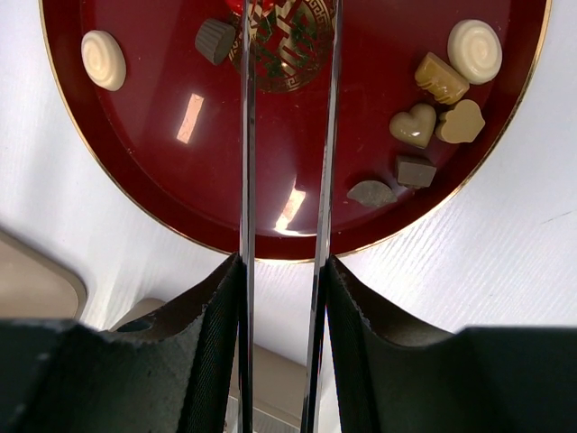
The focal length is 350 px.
Locate the tan candy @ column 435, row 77 relative to the gripper fingertips. Express the answer as x, y, z in centimeters on the camera axes x forward, y right, z down.
Answer:
5.6, 8.8, -9.9
